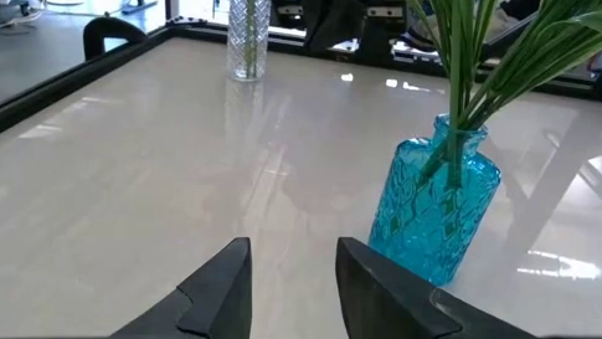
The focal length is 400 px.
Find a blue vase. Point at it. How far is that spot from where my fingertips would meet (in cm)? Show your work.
Where the fingertips would meet: at (294, 258), depth ≈ 11.0 cm
Blue vase: at (436, 196), depth ≈ 24.7 cm
Forward = object depth - fingertip depth = 24.7 - 11.0 = 13.7 cm
Right of the fingertips ≈ 10.0 cm
Down from the fingertips ≈ -1.3 cm
Distance = √(forward² + right² + down²) = √(13.7² + 10.0² + (-1.3)²) = 17.0 cm
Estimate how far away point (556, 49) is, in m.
0.188
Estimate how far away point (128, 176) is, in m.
0.361
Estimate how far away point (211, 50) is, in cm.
69.2
